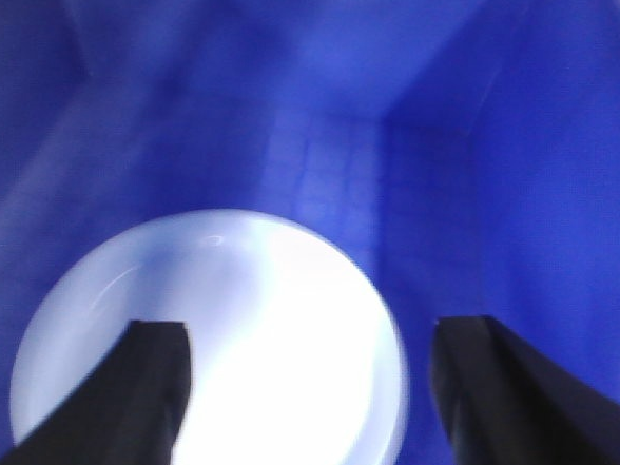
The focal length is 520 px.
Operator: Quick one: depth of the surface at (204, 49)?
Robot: 0.375 m
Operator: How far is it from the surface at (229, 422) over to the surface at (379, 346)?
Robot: 0.091 m
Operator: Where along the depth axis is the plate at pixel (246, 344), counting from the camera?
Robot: 0.303 m
